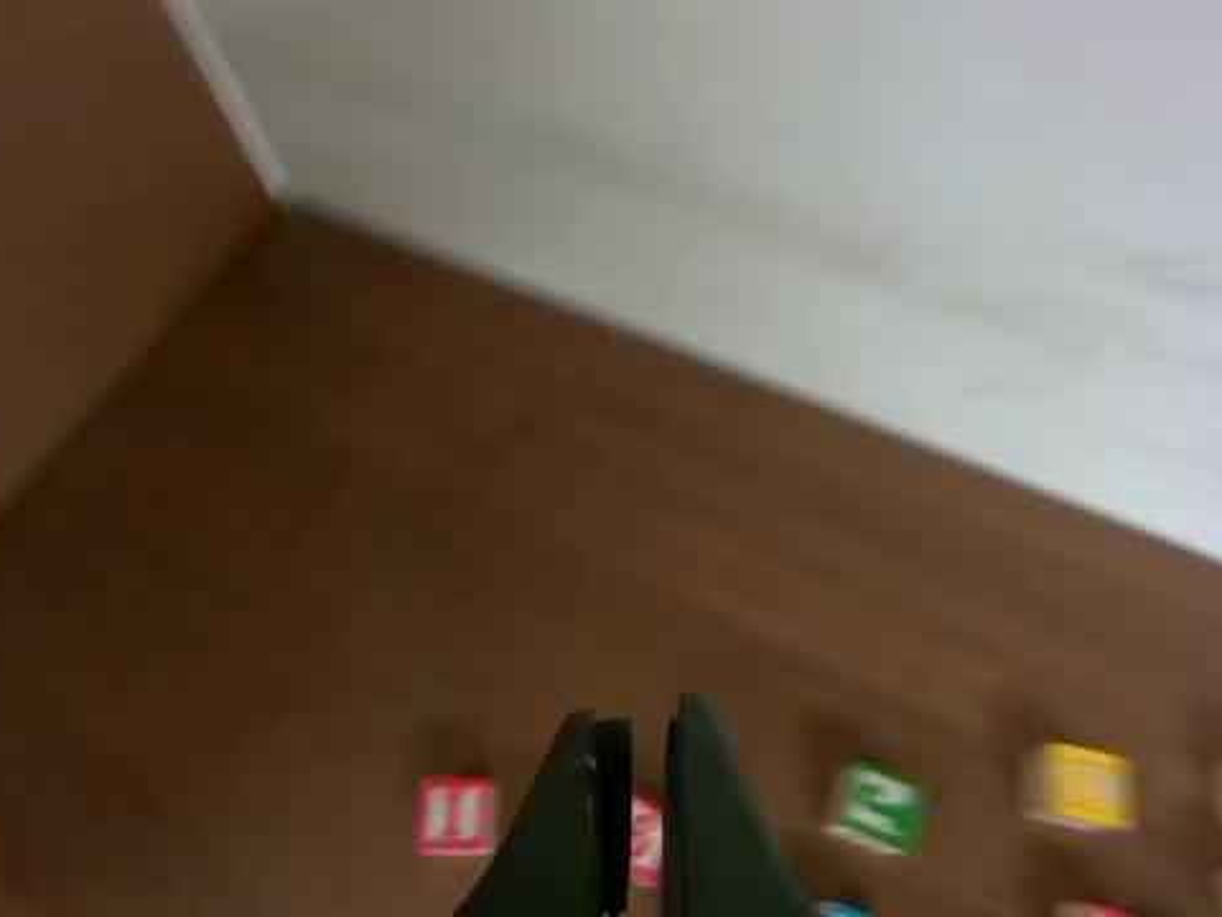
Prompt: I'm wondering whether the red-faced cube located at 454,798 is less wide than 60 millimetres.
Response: Yep

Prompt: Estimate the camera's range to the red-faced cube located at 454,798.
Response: 375 millimetres

